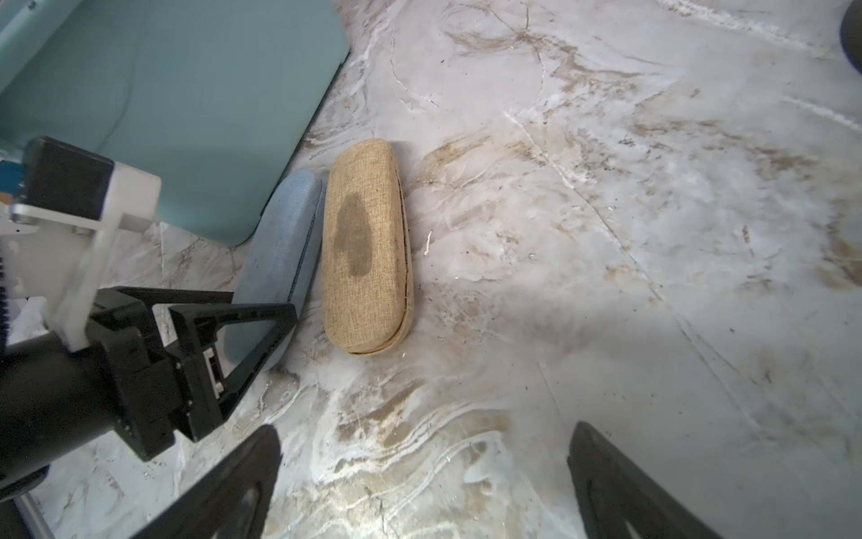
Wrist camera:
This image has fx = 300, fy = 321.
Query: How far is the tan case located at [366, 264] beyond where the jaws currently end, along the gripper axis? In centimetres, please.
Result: Estimated 11.5 centimetres.
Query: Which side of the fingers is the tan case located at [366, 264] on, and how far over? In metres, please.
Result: I'd say 0.039 metres left.
